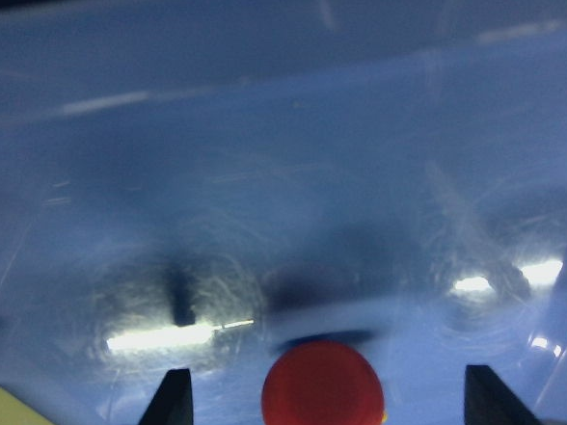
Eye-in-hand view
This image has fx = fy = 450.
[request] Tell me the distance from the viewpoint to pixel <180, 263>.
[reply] 12.1 cm
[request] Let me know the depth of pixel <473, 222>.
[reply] 12.5 cm
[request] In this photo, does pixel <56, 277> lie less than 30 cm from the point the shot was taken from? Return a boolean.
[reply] true
